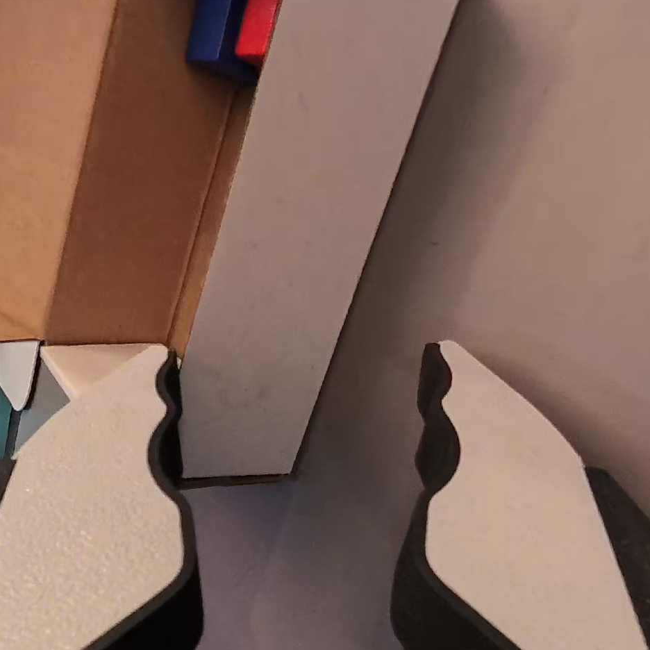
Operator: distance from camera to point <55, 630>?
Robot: 60 mm
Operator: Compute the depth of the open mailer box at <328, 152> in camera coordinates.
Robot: 147 mm
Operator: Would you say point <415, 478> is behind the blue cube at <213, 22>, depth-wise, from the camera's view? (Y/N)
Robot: N
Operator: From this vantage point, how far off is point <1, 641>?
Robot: 59 mm
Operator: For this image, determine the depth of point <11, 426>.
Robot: 435 mm
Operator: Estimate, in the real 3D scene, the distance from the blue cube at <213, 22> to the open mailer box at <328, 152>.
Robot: 96 mm
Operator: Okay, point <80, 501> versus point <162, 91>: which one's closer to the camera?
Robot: point <80, 501>
